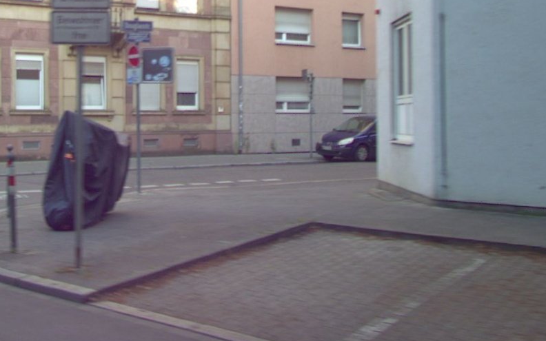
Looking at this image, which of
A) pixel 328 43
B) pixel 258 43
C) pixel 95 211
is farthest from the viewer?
pixel 328 43

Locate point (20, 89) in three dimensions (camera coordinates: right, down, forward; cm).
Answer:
(-824, -252, 2154)

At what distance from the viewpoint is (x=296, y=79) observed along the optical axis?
28.6 meters

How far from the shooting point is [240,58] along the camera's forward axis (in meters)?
26.5

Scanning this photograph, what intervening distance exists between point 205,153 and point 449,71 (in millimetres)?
15912

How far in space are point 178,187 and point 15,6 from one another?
9707 millimetres

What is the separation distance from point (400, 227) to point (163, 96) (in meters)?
17.0

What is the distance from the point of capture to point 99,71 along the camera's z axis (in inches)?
905

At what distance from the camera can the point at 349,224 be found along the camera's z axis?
358 inches

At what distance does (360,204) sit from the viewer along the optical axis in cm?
1106

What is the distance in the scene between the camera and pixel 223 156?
1027 inches

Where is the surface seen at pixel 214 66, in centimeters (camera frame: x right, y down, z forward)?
(-218, -378, 2590)

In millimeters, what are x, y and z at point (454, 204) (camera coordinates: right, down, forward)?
(2527, 443, 10756)

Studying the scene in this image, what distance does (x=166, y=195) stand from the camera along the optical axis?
12.9 metres

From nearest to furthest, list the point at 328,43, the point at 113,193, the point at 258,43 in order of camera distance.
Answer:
the point at 113,193
the point at 258,43
the point at 328,43

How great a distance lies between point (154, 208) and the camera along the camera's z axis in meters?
11.1

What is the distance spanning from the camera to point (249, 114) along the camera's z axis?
27.0m

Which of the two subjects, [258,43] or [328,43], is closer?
[258,43]

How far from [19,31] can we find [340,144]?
1180 centimetres

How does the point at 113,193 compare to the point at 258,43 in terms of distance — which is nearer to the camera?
the point at 113,193

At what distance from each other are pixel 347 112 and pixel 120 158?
2155cm

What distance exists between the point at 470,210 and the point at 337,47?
19.8 metres
